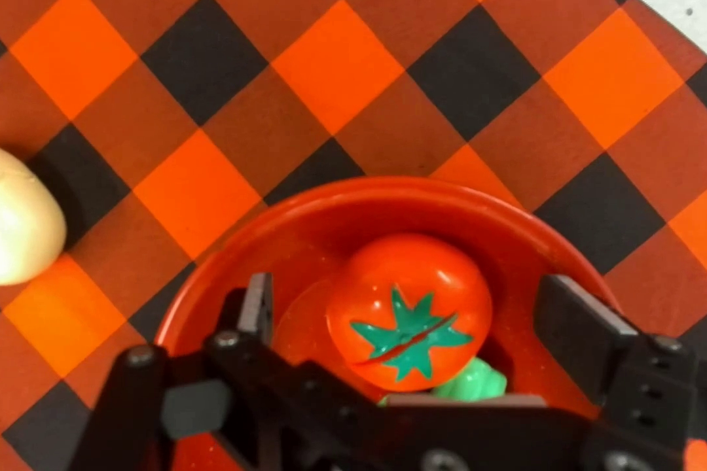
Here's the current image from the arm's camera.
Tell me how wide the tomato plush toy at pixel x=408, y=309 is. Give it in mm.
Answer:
Approx. 55 mm.
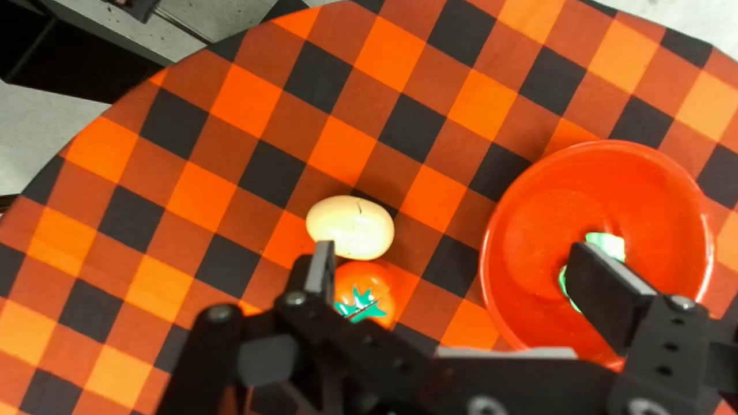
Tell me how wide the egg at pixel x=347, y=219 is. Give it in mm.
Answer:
Approx. 42 mm.
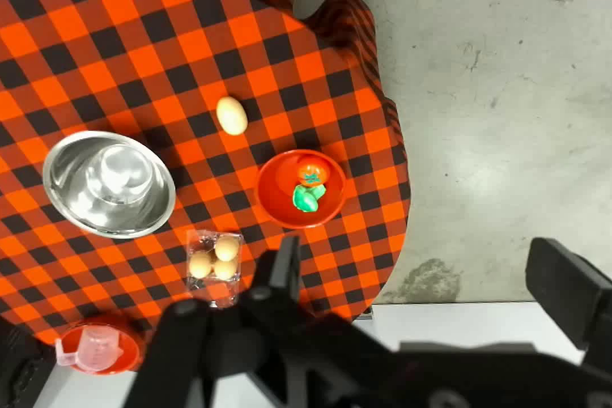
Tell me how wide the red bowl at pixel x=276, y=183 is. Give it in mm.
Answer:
Approx. 155 mm.
